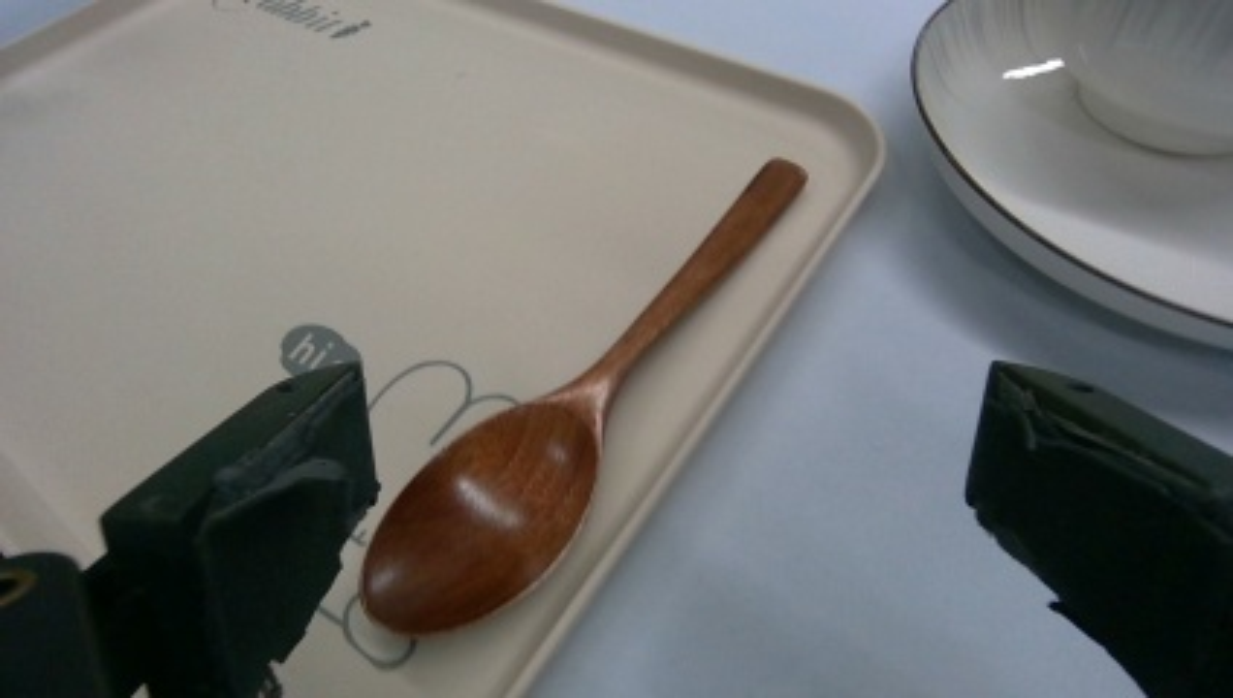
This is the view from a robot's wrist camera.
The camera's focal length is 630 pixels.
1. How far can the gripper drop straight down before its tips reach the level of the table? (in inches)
2.5 in
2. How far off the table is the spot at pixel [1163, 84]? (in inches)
1.7 in
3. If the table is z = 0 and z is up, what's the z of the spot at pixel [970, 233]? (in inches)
0.0 in
